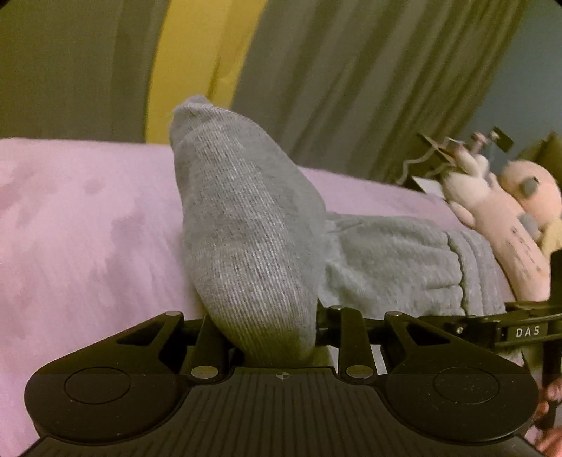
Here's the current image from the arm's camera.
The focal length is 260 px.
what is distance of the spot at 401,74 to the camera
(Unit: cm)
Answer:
102.2
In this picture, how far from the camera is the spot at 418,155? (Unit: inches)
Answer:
52.0
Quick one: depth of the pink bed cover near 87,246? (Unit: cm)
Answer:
23.8
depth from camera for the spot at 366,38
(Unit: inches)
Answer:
33.9
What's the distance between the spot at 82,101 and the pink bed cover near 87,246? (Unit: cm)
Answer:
96.5
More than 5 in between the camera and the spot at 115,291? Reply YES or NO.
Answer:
YES
